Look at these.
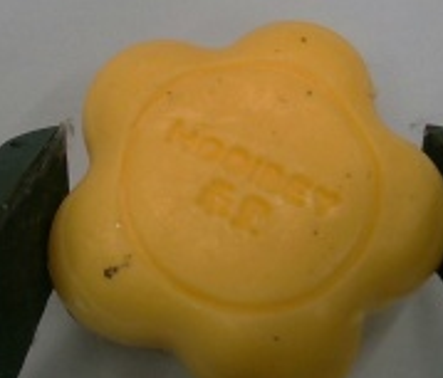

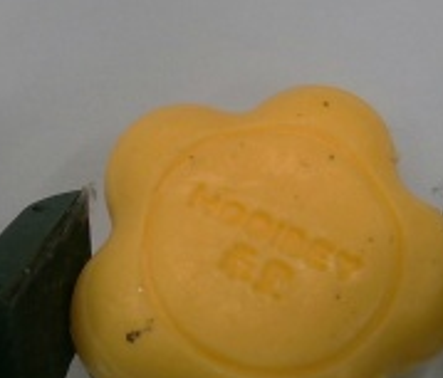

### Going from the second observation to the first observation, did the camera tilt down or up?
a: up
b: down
b

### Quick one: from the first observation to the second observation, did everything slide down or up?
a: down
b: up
a

